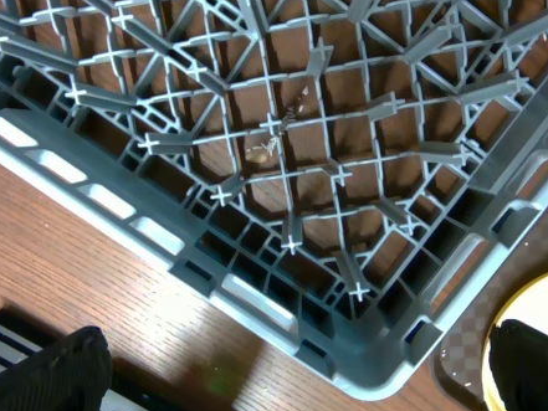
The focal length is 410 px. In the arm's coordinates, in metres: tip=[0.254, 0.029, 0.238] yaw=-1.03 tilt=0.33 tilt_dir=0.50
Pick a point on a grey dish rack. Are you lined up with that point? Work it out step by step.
Grey dish rack: at (360, 324)
Where the gripper would land: (288, 206)
Gap right in the picture ≈ 0.060 m
Gap up in the picture ≈ -0.094 m
Picture right, in the arm's axes = (cos(yaw), sin(yaw)) = (cos(-1.03), sin(-1.03)) = (0.515, -0.857)
Picture up, in the arm's axes = (-sin(yaw), cos(yaw)) = (0.857, 0.515)
Move = gap right * picture right + gap up * picture up = 0.060 * (0.515, -0.857) + (-0.094) * (0.857, 0.515) = (-0.050, -0.100) m
Goal = tip + move = (0.254, 0.029) + (-0.050, -0.100) = (0.204, -0.071) m
Length of the move = sqrt((-0.050)^2 + (-0.100)^2) = 0.112 m
Lined up (within 0.02 m)? 0.112 >= 0.02, so no
